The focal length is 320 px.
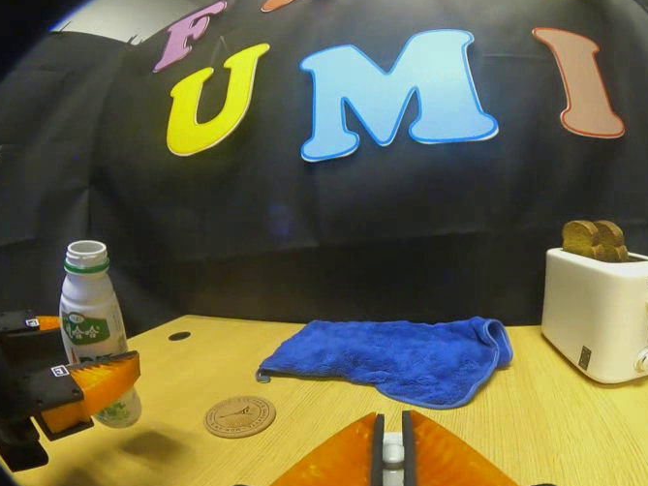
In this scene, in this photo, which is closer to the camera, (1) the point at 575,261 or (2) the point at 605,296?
(2) the point at 605,296

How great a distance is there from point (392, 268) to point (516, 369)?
30.5cm

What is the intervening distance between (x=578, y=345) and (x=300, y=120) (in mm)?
665

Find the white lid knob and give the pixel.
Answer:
[392, 455]

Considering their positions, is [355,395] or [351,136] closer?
[355,395]

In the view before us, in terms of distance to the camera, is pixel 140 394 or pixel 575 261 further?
pixel 140 394

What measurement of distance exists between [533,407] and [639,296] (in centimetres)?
18.2

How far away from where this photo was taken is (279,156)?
63.5cm

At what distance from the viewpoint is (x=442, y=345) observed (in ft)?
1.29

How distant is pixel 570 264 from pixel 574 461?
0.962 feet

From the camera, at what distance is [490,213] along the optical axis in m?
0.48

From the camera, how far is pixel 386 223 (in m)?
0.56

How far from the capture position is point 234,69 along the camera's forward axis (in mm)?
643

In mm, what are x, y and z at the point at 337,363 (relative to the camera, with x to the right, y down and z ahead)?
(14, 182, 385)

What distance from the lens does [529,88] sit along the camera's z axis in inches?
16.85

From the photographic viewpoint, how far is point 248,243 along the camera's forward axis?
68.4cm

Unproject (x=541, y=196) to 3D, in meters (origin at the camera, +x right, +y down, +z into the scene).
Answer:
(0.377, -0.111, 0.447)

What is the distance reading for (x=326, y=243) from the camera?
61.2 cm

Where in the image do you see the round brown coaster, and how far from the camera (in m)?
(239, 415), 0.296 m
